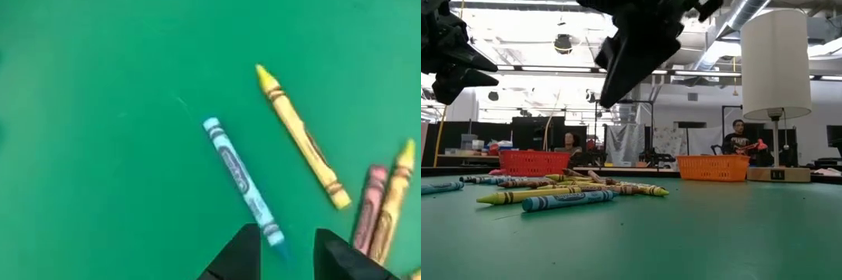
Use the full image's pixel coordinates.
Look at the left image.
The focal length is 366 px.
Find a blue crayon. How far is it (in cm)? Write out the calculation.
Pixel: (241, 182)
Edges: (208, 119), (285, 255)
Apparent size = sqrt((285 - 208)^2 + (255 - 119)^2) = 156 px
Actual size ≈ 8.7 cm
Depth = focal length * actual size / apparent size = 366 * 8.7 / 156 = 20.4 cm
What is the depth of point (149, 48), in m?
0.219
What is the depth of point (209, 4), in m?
0.220
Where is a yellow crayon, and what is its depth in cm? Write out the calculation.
Pixel: (300, 138)
Edges: (257, 64), (345, 206)
Apparent size = sqrt((345 - 257)^2 + (206 - 64)^2) = 167 px
Actual size ≈ 9.6 cm
Depth = focal length * actual size / apparent size = 366 * 9.6 / 167 = 21.0 cm
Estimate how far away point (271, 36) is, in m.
0.215
